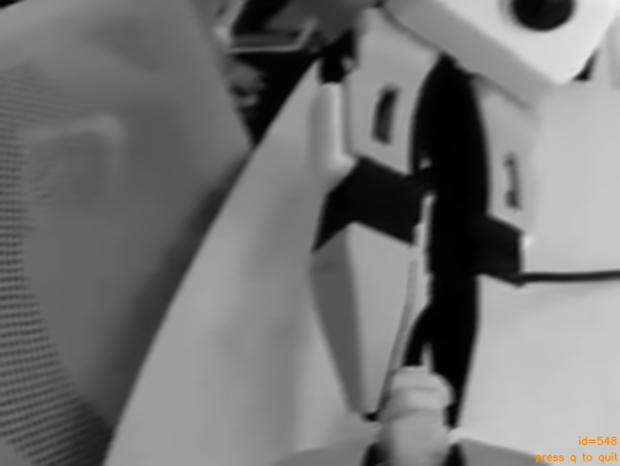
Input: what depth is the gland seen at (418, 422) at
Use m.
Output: 0.108 metres.
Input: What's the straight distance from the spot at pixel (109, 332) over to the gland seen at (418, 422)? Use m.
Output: 0.184 metres.
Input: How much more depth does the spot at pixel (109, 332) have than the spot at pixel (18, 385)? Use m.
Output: 0.055 metres.
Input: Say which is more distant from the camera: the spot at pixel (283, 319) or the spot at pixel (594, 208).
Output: The spot at pixel (594, 208).
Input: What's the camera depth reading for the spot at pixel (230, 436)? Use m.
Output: 0.186 metres.
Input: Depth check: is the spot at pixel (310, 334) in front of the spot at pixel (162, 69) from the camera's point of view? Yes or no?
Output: Yes.
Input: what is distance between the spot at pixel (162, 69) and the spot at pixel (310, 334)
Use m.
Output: 0.206 metres.
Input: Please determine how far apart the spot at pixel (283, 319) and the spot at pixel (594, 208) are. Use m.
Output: 0.250 metres.
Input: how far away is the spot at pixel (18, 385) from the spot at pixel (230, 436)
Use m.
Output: 0.103 metres.
